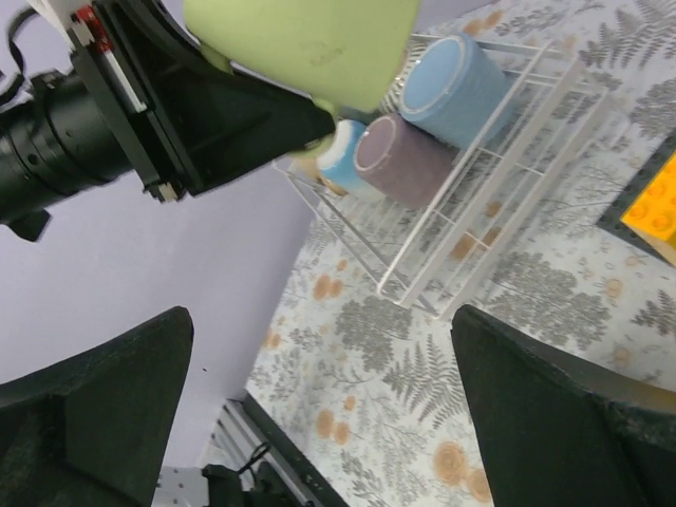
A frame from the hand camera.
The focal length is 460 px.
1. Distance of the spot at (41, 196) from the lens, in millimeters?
248
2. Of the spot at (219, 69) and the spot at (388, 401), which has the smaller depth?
spot at (219, 69)
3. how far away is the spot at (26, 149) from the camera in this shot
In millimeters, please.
229
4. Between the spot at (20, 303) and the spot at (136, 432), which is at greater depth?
spot at (20, 303)
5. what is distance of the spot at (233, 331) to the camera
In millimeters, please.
865
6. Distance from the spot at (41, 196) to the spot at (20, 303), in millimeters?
542
